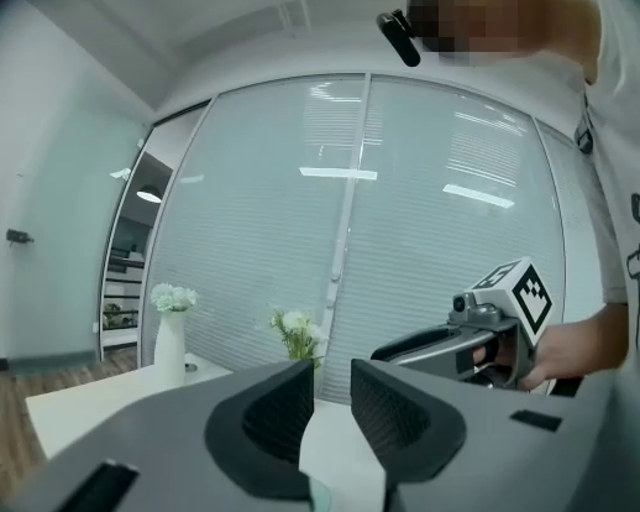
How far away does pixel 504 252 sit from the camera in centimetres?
56.5

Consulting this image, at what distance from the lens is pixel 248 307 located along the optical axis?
74.1 cm

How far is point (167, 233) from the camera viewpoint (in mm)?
951

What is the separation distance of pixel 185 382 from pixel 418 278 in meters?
0.872

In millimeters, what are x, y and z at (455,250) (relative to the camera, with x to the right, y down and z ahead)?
(518, -30, 616)

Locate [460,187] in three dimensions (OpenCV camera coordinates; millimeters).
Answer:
(589, -306, 656)

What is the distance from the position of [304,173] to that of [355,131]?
1.071 feet

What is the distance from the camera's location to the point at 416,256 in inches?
25.33

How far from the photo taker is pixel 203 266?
83.7 cm

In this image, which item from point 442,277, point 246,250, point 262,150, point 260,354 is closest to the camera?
point 442,277

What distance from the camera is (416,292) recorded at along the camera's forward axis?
618 mm

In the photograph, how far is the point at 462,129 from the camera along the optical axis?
70.4 centimetres

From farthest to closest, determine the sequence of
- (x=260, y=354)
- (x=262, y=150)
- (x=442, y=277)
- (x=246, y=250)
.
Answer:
(x=262, y=150), (x=246, y=250), (x=260, y=354), (x=442, y=277)

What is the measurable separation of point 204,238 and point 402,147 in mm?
1033

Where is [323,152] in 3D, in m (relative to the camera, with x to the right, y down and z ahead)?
(0.010, -0.480, 0.816)

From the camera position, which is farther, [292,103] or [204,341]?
[292,103]

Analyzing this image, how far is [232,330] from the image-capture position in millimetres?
736

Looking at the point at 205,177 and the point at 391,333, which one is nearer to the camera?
the point at 391,333

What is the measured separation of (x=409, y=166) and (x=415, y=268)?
447 mm

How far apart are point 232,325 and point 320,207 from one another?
2.069 ft

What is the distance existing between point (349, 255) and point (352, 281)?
0.100 m

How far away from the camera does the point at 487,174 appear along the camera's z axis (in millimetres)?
639

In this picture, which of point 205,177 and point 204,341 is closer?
point 204,341
